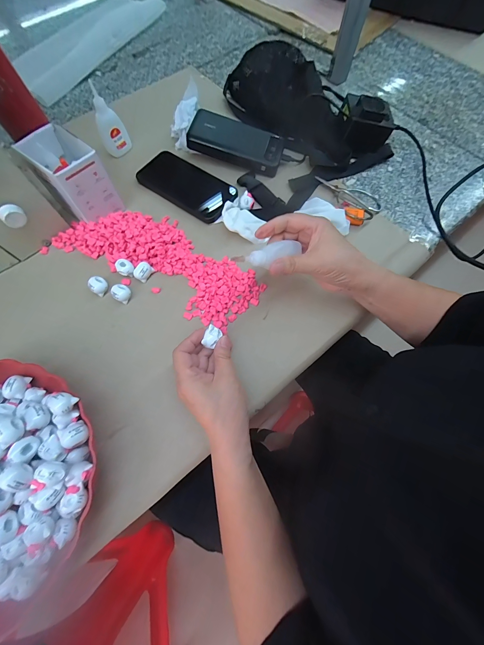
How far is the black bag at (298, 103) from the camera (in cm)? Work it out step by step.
Opposite edges: (237, 64), (377, 150)
Physical size ≈ 28.6 cm
Size in pixels = √((377 - 237)² + (150 - 64)²) = 164 px
Focal length ≈ 260 px
Depth = focal length · physical size / size in pixels = 260 · 28.6 / 164 = 45.3 cm
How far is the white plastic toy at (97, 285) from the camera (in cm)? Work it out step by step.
Opposite edges: (89, 278), (106, 293)
Physical size ≈ 3.1 cm
Size in pixels = √((106 - 89)² + (293 - 278)²) = 23 px
Depth = focal length · physical size / size in pixels = 260 · 3.1 / 23 = 35.0 cm
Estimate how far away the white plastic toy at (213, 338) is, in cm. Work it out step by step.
Opposite edges: (217, 327), (204, 347)
Physical size ≈ 2.7 cm
Size in pixels = √((217 - 204)² + (347 - 327)²) = 24 px
Depth = focal length · physical size / size in pixels = 260 · 2.7 / 24 = 29.2 cm
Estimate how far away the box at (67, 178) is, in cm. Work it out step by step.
Opposite edges: (33, 131), (107, 215)
Physical size ≈ 15.9 cm
Size in pixels = √((107 - 33)² + (215 - 131)²) = 112 px
Depth = focal length · physical size / size in pixels = 260 · 15.9 / 112 = 36.9 cm
